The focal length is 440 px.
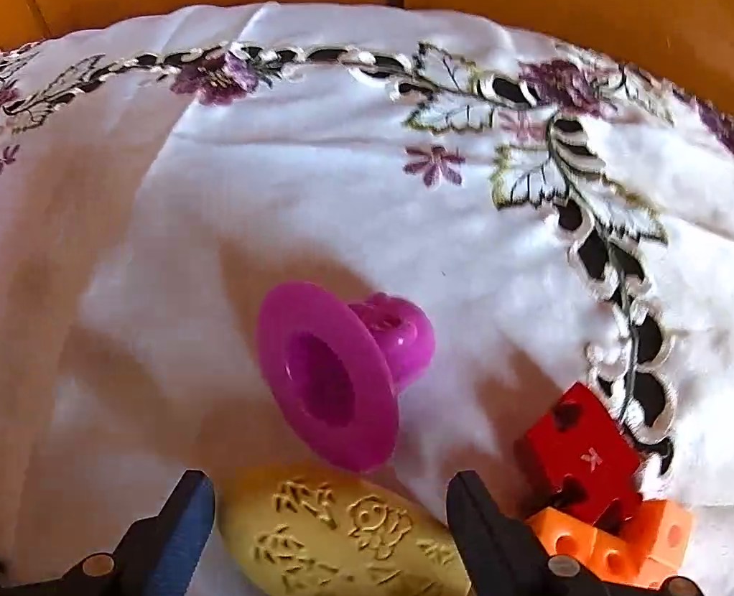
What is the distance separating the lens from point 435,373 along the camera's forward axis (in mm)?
144

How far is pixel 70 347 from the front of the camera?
0.462ft

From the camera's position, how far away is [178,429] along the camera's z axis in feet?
0.428

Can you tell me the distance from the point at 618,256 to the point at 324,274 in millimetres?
126

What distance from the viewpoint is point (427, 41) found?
24.4 cm

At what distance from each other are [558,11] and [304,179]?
284 mm

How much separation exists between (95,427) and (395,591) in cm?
11.3

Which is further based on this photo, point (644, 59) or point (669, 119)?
point (644, 59)

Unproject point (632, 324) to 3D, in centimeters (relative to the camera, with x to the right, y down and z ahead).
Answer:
(10.7, 0.7, 15.5)

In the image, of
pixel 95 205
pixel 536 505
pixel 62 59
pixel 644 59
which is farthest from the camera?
pixel 644 59

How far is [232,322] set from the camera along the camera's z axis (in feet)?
0.493

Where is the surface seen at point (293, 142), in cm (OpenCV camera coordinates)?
(-3.3, -7.3, 19.5)

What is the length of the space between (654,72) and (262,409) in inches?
16.36

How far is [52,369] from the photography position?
13.6 centimetres

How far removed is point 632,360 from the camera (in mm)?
148

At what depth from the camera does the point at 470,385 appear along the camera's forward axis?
0.142 m

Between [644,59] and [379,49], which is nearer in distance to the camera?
[379,49]

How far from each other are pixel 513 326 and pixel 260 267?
95mm

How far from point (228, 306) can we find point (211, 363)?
0.073ft

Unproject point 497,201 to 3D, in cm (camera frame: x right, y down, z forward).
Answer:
(5.6, -4.2, 18.1)

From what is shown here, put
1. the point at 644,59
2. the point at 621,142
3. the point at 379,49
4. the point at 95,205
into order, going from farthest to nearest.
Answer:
the point at 644,59 → the point at 379,49 → the point at 621,142 → the point at 95,205

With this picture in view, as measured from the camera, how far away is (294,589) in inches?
3.55

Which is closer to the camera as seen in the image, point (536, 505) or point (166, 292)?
point (536, 505)
